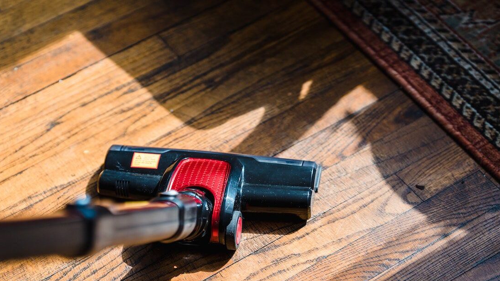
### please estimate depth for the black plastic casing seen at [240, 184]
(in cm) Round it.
Depth: 95cm.

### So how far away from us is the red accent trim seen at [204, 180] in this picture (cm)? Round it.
Its depth is about 93cm.

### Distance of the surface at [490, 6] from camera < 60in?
Yes

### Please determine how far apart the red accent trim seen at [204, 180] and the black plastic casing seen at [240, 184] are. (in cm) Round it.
It's about 4cm.

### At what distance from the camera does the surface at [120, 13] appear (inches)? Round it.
Roughly 48in.

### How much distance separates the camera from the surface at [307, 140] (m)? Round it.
The depth is 1.06m.

